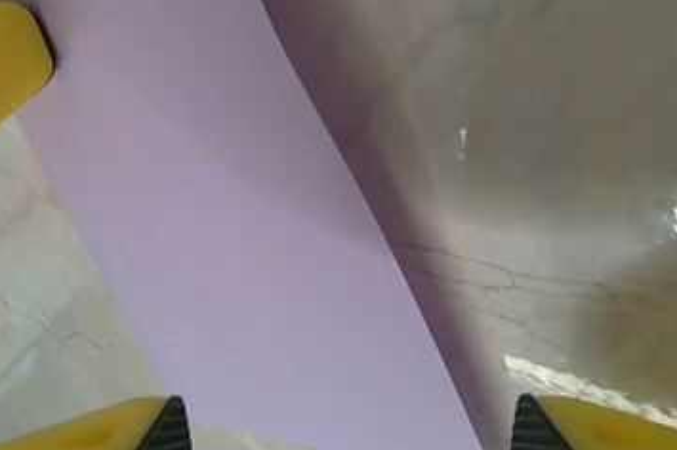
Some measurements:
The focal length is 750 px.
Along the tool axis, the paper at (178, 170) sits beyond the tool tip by 5.2 centimetres.
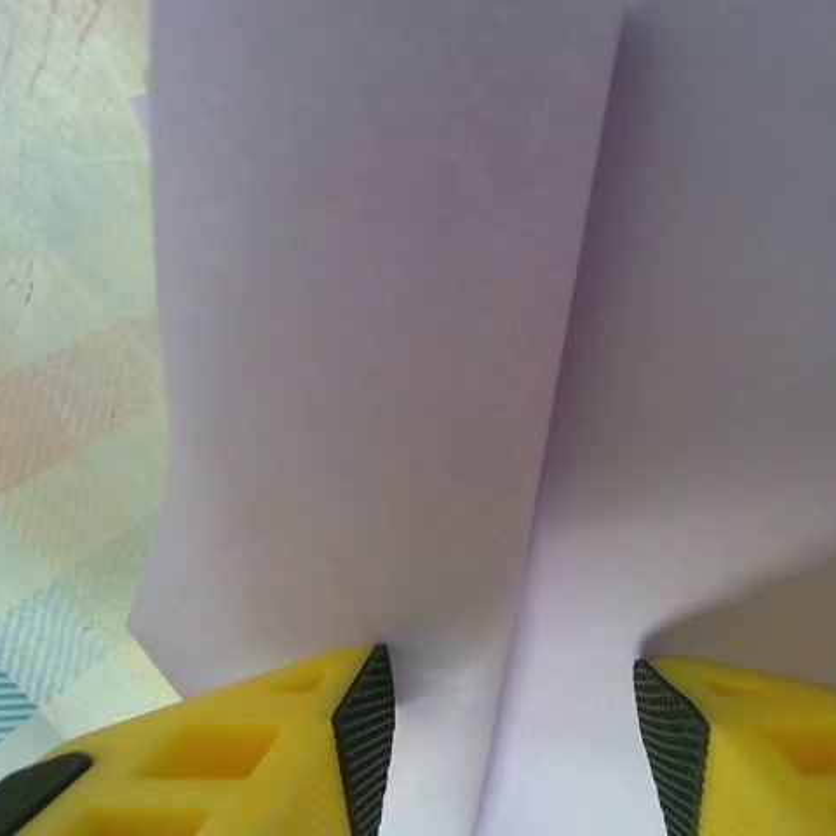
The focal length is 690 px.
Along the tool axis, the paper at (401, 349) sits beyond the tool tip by 0.6 centimetres.
